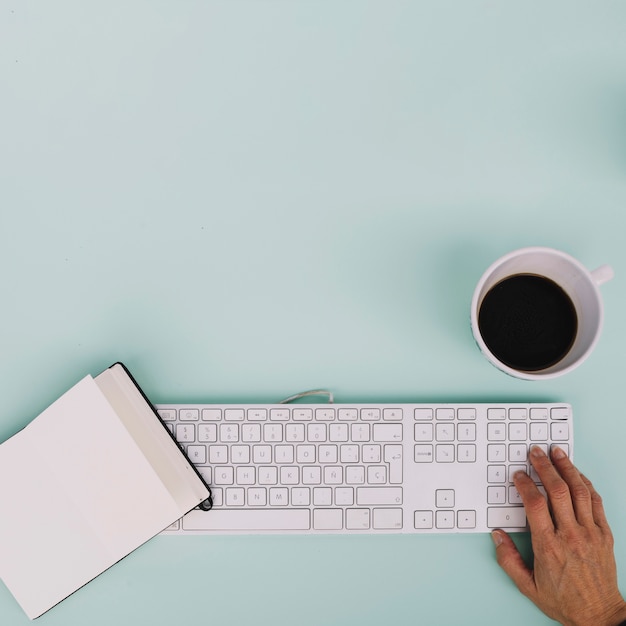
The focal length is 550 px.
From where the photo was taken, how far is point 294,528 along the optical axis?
0.69 m

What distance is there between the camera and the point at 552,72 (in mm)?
713

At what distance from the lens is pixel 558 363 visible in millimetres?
638

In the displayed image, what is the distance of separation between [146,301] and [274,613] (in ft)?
1.42

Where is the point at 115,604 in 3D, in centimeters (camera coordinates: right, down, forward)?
(-25, 37, 71)

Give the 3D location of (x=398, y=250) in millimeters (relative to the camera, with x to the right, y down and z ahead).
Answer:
(111, -81, 720)

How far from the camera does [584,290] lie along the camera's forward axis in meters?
0.62

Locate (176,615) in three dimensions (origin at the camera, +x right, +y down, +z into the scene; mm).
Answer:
(-175, 388, 711)

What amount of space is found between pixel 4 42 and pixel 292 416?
2.00 ft

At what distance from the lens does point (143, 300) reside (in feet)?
2.37

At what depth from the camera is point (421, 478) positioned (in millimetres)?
690

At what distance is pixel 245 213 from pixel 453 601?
566 mm

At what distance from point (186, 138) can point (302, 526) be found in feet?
1.69

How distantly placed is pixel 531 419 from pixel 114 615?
58 cm

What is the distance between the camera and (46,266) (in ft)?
2.38

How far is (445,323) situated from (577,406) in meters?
0.20

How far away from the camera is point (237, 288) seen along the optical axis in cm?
72

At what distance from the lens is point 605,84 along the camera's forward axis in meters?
0.71
